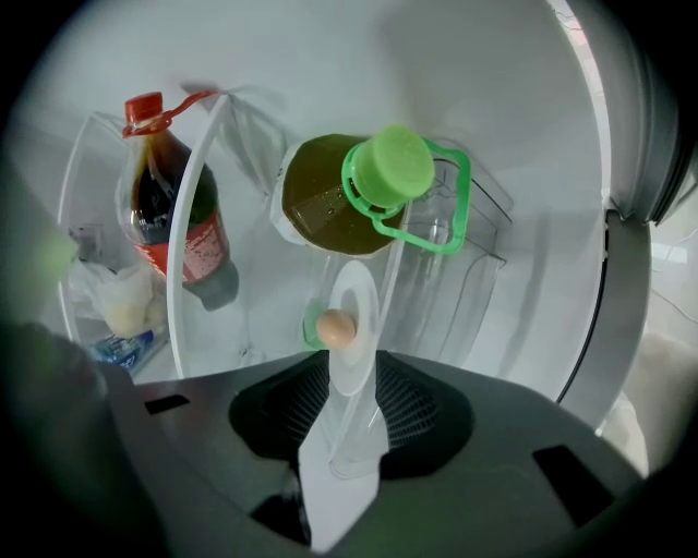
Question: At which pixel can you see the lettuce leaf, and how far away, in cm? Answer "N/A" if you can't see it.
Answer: N/A

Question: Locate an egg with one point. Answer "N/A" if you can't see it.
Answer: 338,326

